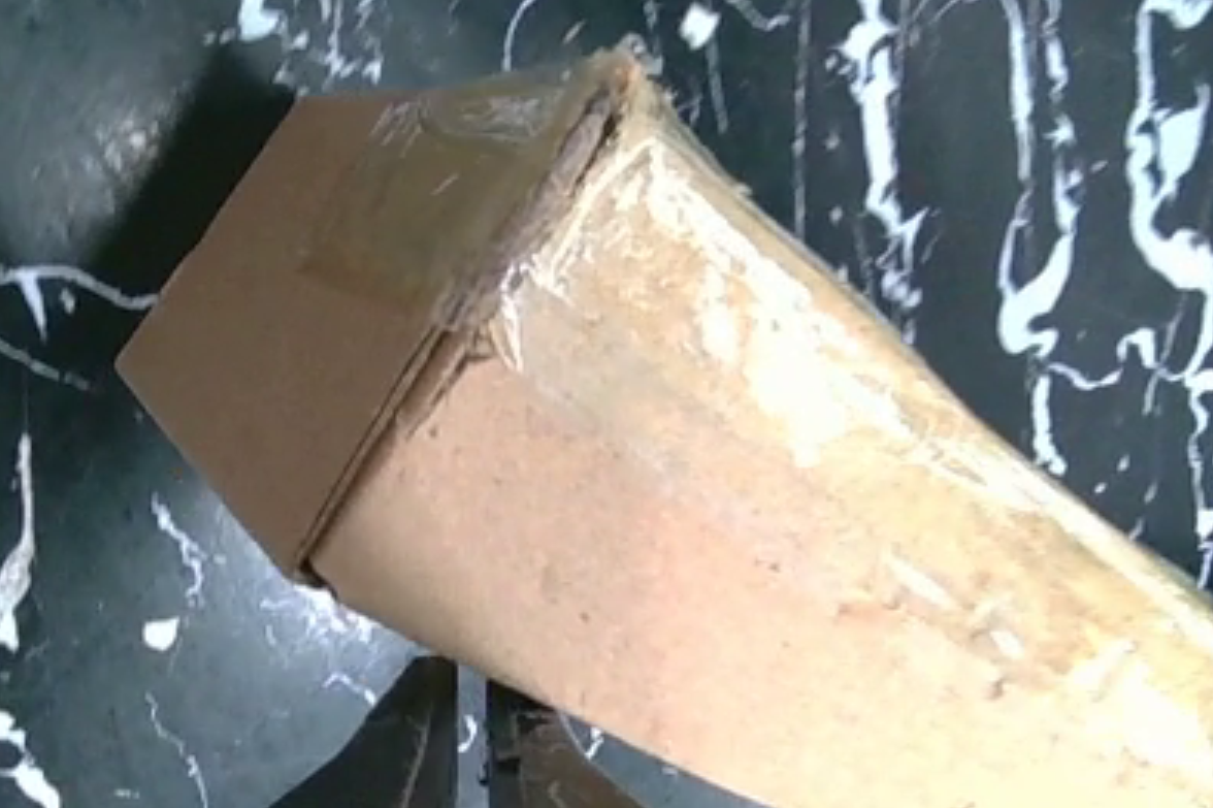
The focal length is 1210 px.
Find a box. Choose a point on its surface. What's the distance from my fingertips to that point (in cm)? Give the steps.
Where the fingertips would meet: pixel (468, 685), depth ≈ 14.9 cm
Box: pixel (502, 369), depth ≈ 10.4 cm
Ahead = object depth − fingertip depth = 10.4 − 14.9 = -4.5 cm
Right of the fingertips ≈ 0.4 cm
Down from the fingertips ≈ -3.3 cm
Total distance = √(ahead² + right² + down²) = √((-4.5)² + 0.4² + (-3.3)²) = 5.6 cm
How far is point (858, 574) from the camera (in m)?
0.13
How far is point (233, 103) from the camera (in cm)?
17.8
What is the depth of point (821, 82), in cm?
21.7
